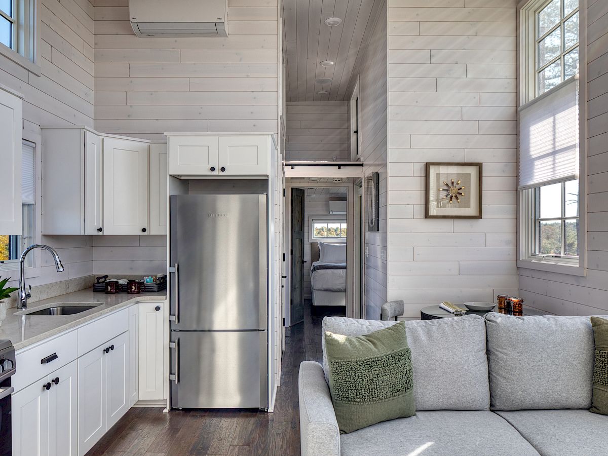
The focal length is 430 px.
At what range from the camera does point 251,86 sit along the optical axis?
3652 millimetres

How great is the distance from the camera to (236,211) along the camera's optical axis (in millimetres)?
3145

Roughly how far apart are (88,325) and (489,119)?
134 inches

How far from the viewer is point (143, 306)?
126 inches

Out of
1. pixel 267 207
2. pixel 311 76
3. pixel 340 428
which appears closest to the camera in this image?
pixel 340 428

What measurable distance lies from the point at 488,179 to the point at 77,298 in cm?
338

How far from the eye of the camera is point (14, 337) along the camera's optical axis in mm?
1906

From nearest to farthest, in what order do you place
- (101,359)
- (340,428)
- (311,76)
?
(340,428)
(101,359)
(311,76)

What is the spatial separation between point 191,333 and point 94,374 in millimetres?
761

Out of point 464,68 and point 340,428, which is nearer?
point 340,428

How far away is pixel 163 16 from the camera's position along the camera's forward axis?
11.1ft

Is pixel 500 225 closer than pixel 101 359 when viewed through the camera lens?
No

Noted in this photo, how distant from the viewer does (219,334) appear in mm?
3164

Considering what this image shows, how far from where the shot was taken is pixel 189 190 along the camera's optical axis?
371 cm

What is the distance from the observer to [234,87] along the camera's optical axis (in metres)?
3.65

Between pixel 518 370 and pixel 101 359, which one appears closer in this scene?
pixel 518 370

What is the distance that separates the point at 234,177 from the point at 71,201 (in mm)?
1170

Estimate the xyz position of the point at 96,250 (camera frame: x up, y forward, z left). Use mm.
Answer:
(-189, 3658, 1786)

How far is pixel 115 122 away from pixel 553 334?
3.58 m

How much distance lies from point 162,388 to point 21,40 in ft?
8.60

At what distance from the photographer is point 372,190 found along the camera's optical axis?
435 centimetres

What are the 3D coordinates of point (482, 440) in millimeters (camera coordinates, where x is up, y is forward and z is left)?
(-889, 1786, -749)

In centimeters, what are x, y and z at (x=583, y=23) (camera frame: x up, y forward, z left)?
(133, 276, -181)
